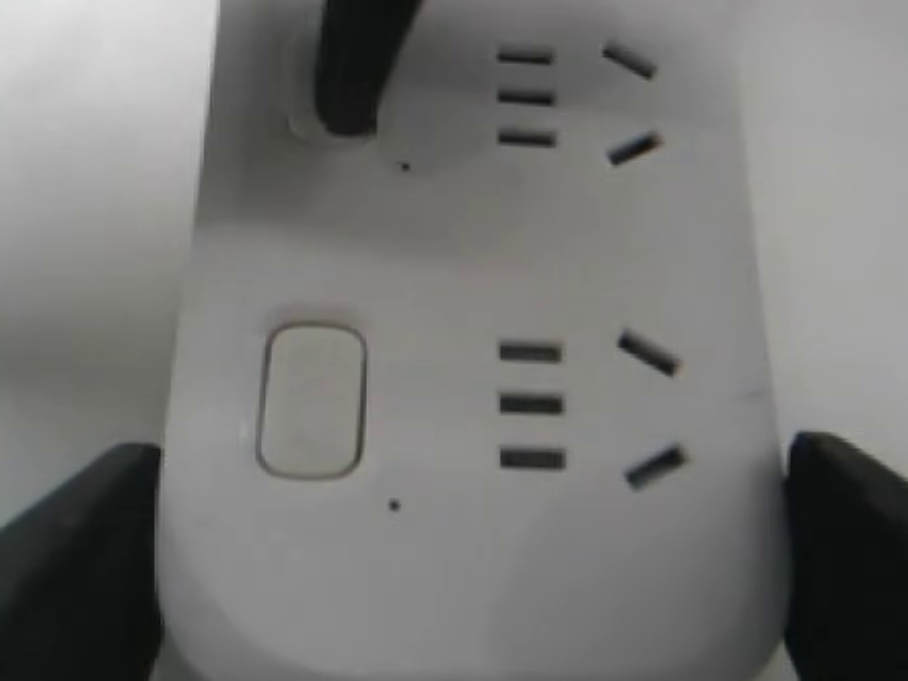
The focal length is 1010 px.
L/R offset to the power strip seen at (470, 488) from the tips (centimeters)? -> left by 0.1 cm
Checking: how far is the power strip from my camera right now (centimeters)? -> around 10.8 cm
